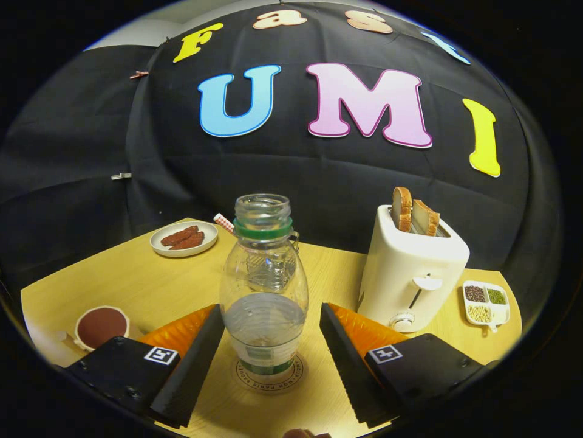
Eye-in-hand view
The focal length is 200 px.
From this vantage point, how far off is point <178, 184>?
73.8cm.

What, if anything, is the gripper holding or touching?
Nothing; its jaws appear open.

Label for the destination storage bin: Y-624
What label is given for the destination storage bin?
The destination storage bin is labelled Y-624.

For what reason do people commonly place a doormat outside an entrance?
People commonly place a doormat outside an entrance so that visitors may wipe dirt from their shoes before entering.

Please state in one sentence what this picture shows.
The picture shows a fisheye view of a wooden table set with various items, with a two-jawed gripper in the foreground and large colourful letters on a dark backdrop.

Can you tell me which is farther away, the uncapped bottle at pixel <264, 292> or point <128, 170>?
Point <128, 170>.

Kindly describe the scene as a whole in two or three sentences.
A light wooden table holds a clear bottle, a white toaster with bread in its slots, a plate of reddish-brown food, a cup and a divided white dish. Behind it hangs a black cloth decorated with large, colourful letters. The jaws of a gripper extend into the view from the lower edge.

